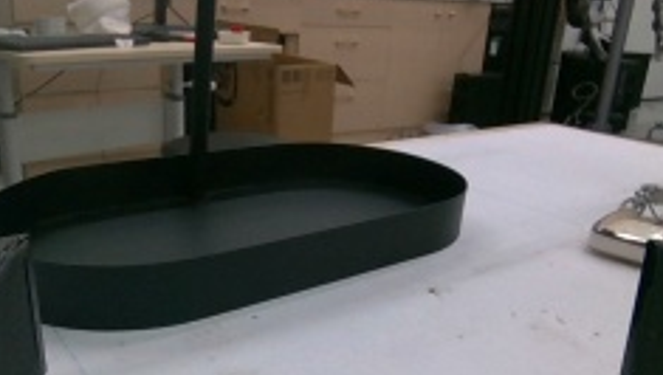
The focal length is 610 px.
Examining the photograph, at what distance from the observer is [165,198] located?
39.9 cm

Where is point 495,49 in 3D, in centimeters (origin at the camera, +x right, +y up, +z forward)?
(85.2, 72.4, 338.8)

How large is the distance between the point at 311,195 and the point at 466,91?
282.1cm

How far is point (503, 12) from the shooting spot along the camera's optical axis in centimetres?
334.8

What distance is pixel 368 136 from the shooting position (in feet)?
10.177

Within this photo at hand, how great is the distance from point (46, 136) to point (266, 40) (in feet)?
2.862

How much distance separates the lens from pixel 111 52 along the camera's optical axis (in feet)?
4.728

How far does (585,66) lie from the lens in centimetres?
353.4

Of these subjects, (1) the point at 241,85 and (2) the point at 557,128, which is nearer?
(2) the point at 557,128

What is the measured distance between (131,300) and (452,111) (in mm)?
3104

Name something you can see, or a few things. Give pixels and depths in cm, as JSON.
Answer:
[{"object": "scoop", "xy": [630, 232], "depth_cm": 37.6}]

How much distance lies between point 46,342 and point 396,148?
0.438 metres

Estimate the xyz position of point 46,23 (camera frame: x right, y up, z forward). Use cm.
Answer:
(-80.0, 45.9, 167.5)

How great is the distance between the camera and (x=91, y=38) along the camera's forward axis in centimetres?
156.0

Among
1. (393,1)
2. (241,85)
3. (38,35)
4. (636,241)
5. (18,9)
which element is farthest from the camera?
(393,1)

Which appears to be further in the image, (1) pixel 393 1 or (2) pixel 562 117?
(2) pixel 562 117

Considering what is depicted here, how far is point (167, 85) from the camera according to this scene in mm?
2009

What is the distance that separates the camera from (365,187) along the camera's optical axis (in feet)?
1.549
